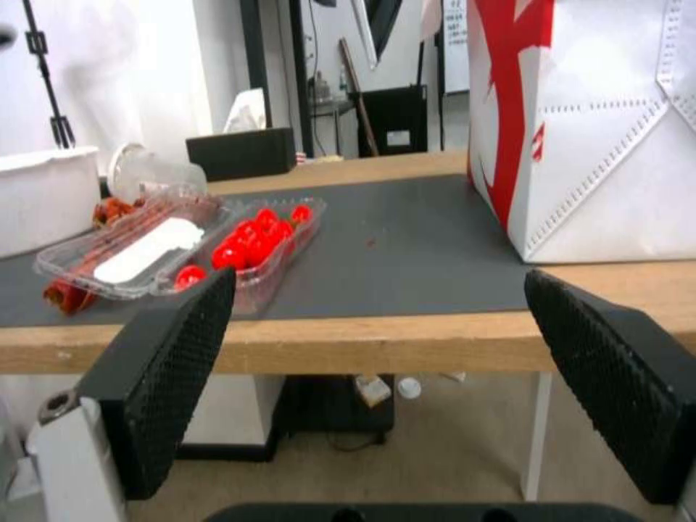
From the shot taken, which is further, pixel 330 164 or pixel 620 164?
pixel 330 164

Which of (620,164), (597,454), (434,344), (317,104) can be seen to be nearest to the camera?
(434,344)

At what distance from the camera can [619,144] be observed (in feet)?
0.86

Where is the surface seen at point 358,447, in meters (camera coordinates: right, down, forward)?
(0.027, 0.477, 1.202)

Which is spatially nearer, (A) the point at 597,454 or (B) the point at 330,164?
(B) the point at 330,164

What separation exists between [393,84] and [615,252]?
2.62 m

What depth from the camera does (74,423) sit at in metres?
0.06

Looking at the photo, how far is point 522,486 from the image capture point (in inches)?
40.01

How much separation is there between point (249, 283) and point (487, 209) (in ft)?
0.99

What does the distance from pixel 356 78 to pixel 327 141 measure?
95.2 centimetres

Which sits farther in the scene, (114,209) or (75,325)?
(114,209)

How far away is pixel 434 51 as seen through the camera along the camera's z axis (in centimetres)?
250.4

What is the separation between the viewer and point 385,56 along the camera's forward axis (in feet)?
8.68

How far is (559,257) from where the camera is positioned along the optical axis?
0.29 meters

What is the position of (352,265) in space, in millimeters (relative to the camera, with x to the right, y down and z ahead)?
(2, 3, 342)

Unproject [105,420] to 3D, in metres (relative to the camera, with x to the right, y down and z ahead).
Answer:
(-0.048, 0.023, 0.068)

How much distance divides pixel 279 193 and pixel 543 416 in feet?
2.64

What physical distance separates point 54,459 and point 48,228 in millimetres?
593

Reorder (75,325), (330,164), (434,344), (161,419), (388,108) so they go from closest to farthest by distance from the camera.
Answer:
(161,419), (434,344), (75,325), (330,164), (388,108)

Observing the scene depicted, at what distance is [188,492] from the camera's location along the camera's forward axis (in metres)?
1.13

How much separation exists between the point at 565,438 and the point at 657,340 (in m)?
1.31

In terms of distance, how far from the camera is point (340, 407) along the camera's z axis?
128.4 centimetres

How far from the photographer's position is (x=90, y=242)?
0.34m
